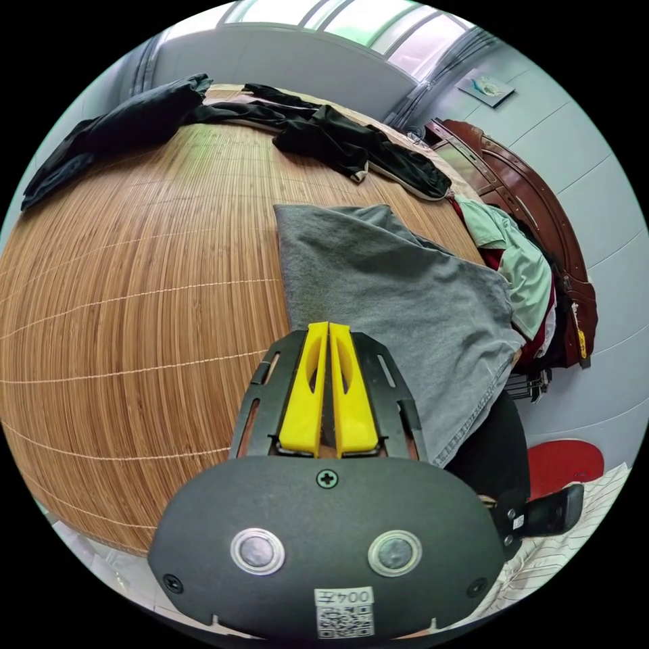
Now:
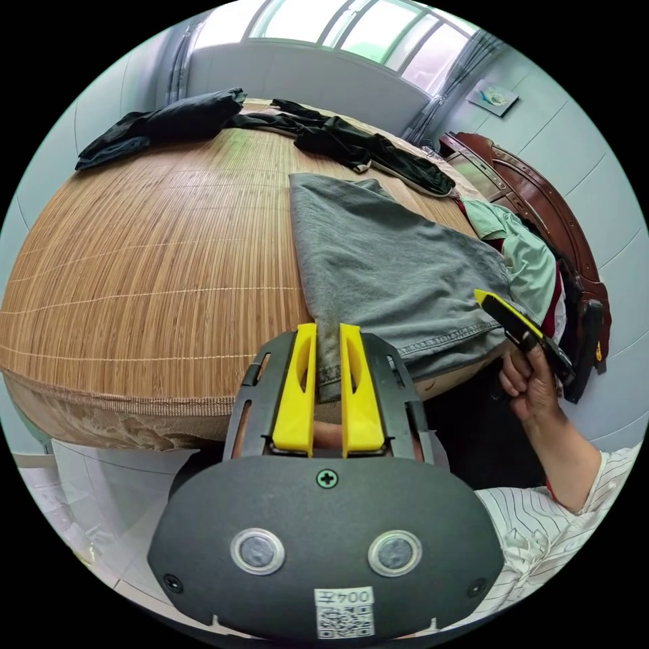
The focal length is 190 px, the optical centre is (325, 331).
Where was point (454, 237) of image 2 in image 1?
[466, 271]
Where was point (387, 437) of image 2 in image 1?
on the gripper
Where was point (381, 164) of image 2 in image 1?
[379, 166]
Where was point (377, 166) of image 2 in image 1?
[375, 169]
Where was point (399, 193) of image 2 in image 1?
[403, 206]
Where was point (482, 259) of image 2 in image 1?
[490, 291]
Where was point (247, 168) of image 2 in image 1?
[211, 193]
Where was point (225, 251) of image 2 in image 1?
[206, 384]
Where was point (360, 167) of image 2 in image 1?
[359, 175]
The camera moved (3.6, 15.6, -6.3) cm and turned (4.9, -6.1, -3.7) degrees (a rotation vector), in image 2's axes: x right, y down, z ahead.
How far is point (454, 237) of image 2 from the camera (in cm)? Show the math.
In image 1: (466, 271)
Lens distortion: too large to triangulate
Estimated depth ≈ 39.3 cm
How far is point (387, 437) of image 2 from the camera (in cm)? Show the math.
In image 1: it moves with the camera, so can't triangulate
Estimated depth ≈ 6.3 cm
